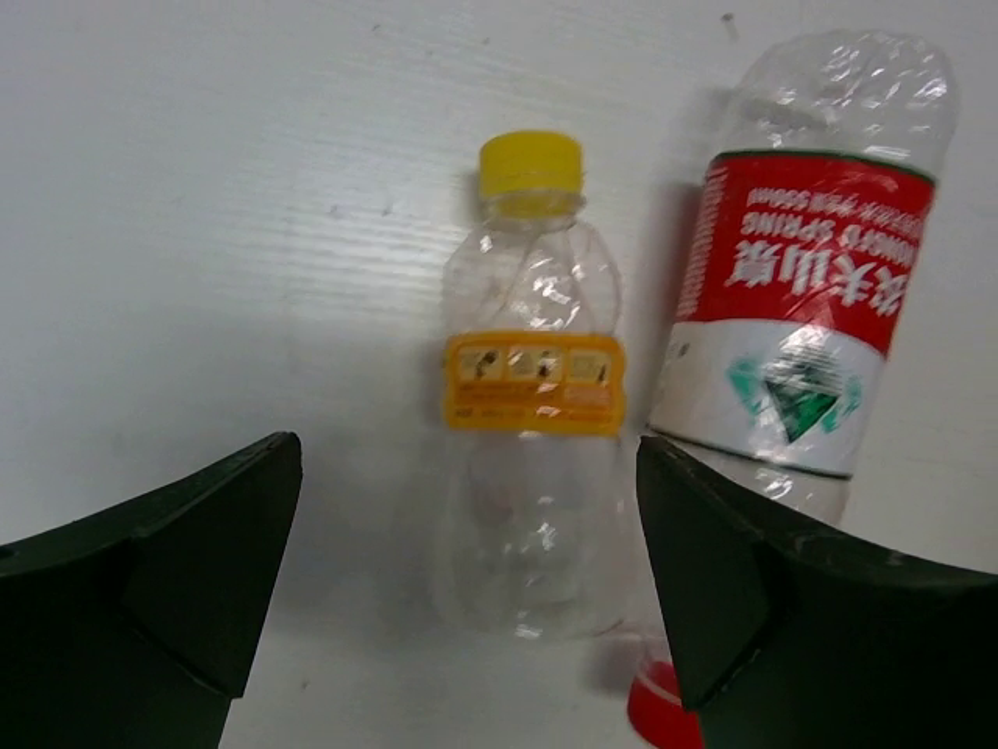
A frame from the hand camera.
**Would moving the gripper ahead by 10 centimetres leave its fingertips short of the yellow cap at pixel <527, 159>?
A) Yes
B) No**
B

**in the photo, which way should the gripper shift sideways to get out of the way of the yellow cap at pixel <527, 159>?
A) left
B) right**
A

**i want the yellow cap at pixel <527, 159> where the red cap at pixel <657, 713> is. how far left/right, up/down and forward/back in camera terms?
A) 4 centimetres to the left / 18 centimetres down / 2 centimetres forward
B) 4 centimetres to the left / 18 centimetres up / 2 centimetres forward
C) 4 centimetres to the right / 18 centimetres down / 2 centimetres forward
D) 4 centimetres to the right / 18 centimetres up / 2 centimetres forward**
C

